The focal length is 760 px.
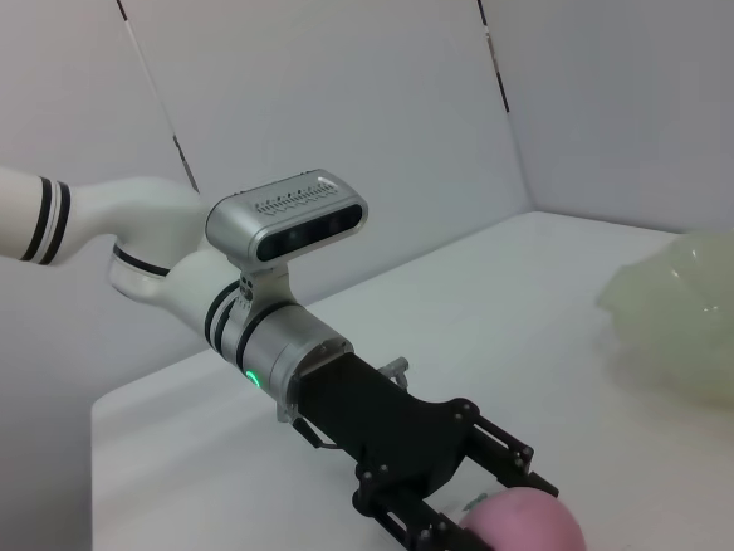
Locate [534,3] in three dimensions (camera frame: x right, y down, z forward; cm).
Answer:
(18.2, -29.5, 83.6)

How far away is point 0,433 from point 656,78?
78.6 centimetres

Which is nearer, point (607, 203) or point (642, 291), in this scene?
point (642, 291)

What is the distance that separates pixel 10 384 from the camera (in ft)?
2.81

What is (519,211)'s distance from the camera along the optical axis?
3.347 ft

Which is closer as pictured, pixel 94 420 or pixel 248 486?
pixel 248 486

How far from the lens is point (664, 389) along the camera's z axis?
0.51 meters

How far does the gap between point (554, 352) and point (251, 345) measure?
263 mm

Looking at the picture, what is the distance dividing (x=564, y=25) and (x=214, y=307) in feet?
1.69

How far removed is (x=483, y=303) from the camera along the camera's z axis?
75.8cm

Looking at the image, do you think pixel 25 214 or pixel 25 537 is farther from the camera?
pixel 25 537

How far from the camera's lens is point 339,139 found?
930 millimetres

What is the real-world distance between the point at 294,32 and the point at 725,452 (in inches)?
25.91

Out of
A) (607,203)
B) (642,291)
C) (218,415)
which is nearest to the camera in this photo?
(642,291)

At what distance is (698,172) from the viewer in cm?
71.3

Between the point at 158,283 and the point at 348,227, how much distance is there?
0.582 ft

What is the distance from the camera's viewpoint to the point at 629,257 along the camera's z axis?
75.3 cm

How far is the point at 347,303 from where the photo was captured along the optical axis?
0.89m

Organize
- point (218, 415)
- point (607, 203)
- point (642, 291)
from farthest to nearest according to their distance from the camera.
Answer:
1. point (607, 203)
2. point (218, 415)
3. point (642, 291)

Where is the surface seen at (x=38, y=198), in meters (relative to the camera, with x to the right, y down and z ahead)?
(-0.220, -0.052, 0.514)

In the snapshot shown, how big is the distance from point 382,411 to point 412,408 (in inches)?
0.66

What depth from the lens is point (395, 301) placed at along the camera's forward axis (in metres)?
0.85

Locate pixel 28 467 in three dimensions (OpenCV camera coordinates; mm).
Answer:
(-391, 222, 884)
